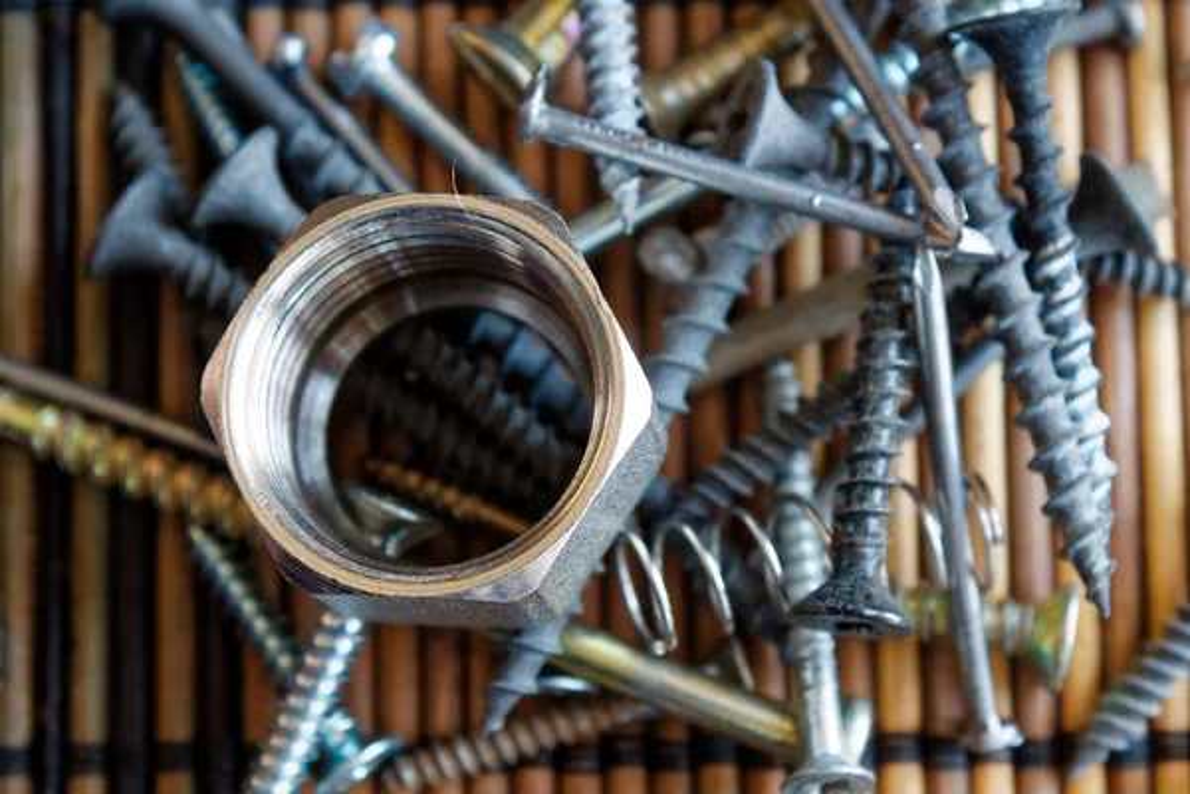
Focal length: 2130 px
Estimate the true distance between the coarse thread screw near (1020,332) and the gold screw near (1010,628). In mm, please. Taking depth into account, the coarse thread screw near (1020,332) and the gold screw near (1010,628) are 22 mm apart.
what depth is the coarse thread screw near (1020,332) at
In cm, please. The coarse thread screw near (1020,332) has a depth from the camera of 14 cm.
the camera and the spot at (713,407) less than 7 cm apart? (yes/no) no
